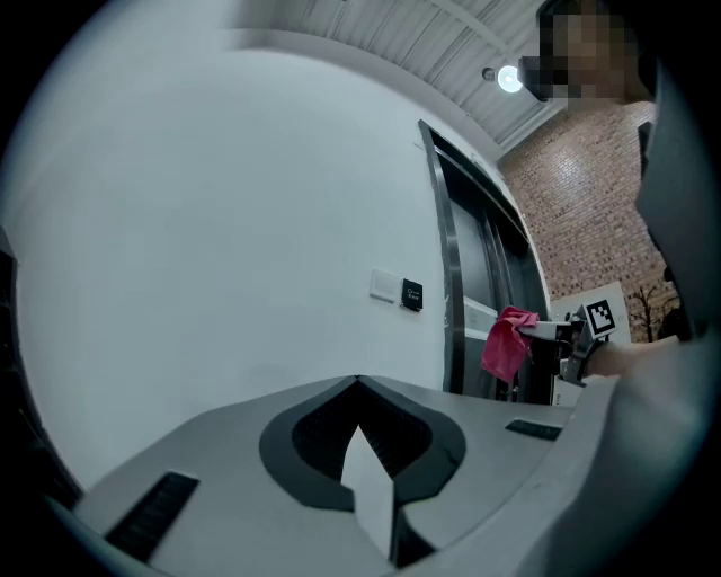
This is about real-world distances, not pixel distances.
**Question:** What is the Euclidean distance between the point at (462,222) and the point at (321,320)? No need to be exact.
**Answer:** ~1434 millimetres

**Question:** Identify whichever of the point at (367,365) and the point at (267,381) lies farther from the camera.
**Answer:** the point at (367,365)

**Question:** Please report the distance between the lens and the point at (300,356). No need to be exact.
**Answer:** ~345 millimetres

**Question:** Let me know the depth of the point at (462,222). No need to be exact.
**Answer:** ~1267 millimetres

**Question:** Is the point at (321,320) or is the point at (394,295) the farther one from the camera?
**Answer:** the point at (394,295)

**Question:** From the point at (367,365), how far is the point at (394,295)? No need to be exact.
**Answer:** ~211 millimetres

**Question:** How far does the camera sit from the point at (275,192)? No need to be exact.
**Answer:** ~432 millimetres

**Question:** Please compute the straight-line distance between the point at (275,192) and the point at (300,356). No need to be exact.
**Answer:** ~455 millimetres

